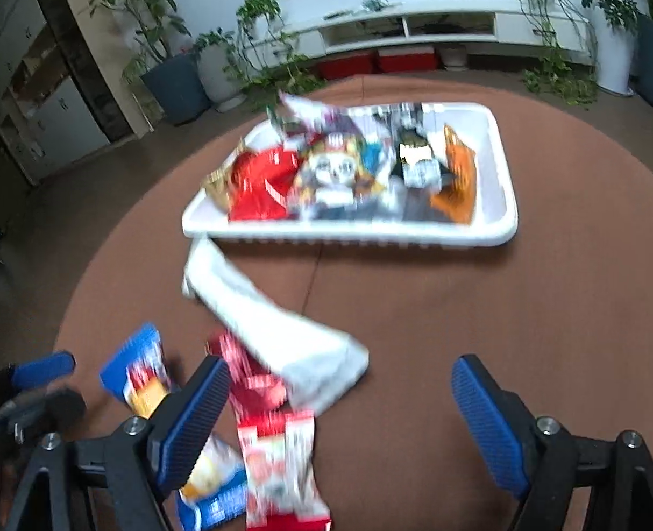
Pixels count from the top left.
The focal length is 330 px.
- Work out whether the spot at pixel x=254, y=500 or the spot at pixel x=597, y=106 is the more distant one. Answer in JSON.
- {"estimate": "spot at pixel x=597, y=106"}
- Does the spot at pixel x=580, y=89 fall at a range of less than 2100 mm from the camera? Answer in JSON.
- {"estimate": true}
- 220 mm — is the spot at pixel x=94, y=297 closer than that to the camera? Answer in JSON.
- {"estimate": false}
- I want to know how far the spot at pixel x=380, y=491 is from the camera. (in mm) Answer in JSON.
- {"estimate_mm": 138}
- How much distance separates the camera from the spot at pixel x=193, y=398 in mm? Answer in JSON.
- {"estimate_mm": 88}
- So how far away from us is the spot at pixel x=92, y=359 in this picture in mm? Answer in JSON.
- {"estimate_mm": 250}
